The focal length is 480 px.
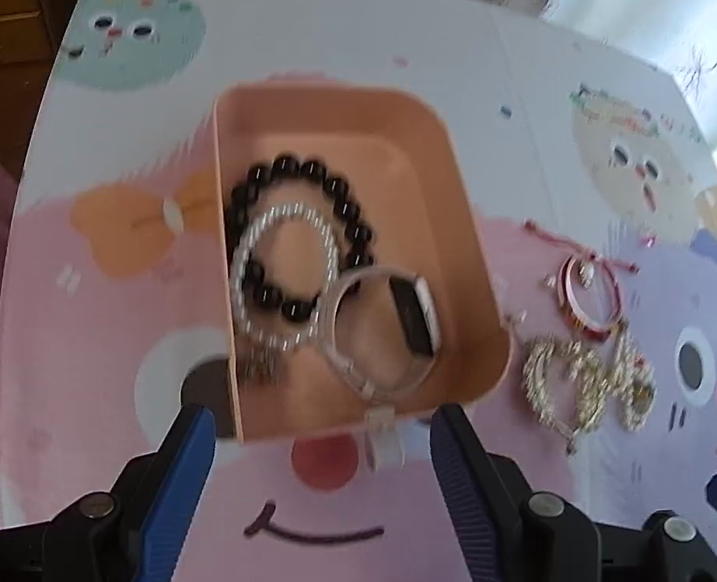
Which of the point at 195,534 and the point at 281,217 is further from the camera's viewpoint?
the point at 281,217

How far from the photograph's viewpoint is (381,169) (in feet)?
0.951

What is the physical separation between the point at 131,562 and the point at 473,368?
203 millimetres

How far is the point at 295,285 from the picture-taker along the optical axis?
0.250 m

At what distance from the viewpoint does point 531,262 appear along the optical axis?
305 mm

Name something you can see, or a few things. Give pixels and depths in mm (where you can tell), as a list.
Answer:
- pearl bracelet (246,252)
- white wristband (419,316): 237 mm
- black bead bracelet (308,169)
- peach box (419,136): 275 mm

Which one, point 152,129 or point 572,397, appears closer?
point 152,129

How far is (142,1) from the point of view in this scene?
0.286m

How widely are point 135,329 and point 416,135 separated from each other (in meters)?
0.194

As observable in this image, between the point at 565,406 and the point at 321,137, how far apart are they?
229 mm

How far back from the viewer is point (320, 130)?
0.280 metres

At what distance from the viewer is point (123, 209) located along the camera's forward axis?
0.238 meters

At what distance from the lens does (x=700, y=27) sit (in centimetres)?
42.7

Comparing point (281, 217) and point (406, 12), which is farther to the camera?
point (406, 12)

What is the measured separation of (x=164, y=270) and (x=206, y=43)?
0.169m

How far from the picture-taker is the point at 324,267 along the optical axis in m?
0.258

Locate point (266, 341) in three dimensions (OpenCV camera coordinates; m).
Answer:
(-0.045, 0.025, 0.232)

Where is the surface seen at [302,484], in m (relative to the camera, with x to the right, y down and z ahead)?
(-0.027, 0.096, 0.223)
